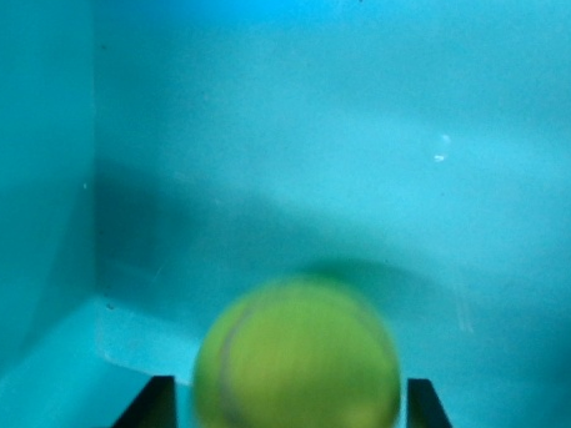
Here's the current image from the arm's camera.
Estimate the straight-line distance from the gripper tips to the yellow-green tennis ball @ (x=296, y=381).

About 3.4 cm

